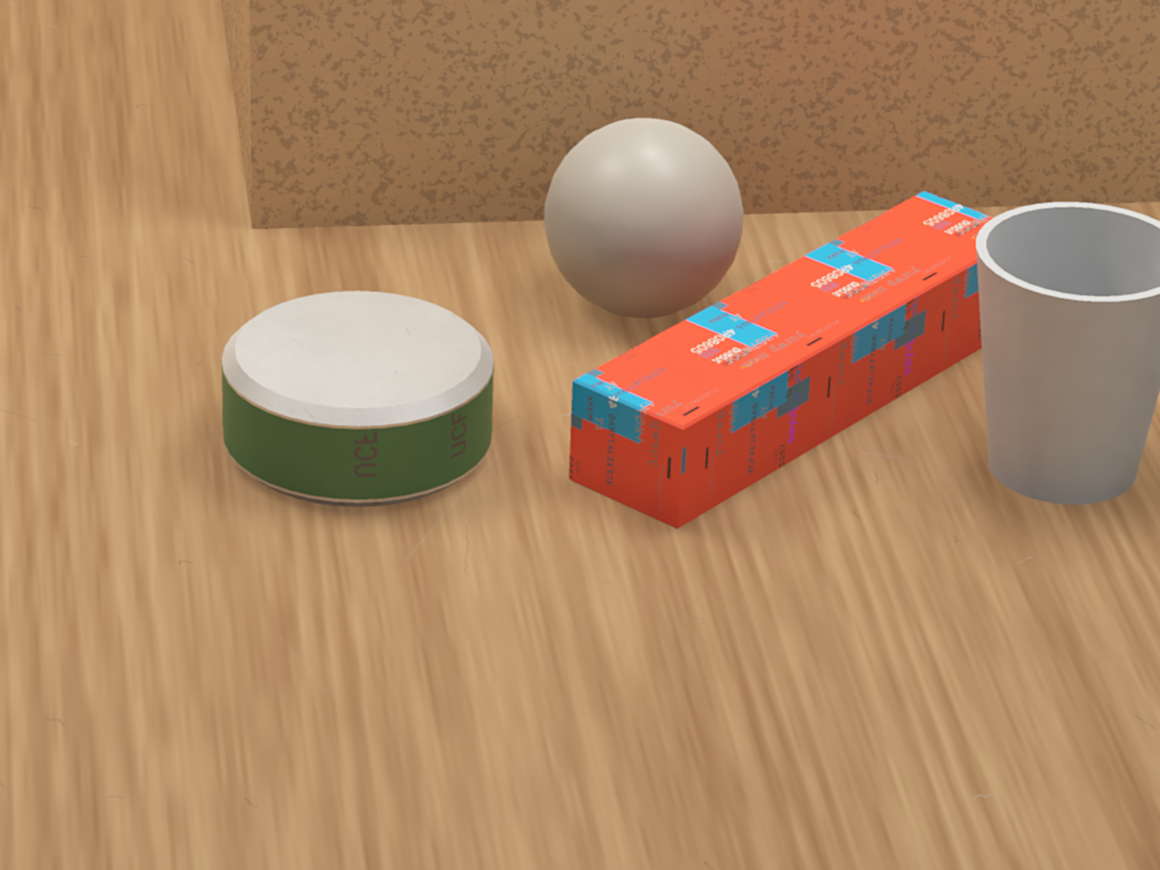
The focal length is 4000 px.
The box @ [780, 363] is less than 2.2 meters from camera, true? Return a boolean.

true

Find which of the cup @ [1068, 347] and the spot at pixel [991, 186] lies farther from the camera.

the spot at pixel [991, 186]

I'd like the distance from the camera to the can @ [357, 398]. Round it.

1.2 meters

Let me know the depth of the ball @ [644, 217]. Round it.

1.3 meters

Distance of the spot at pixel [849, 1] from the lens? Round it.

1.4 meters

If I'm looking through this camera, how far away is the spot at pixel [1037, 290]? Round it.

1.2 meters

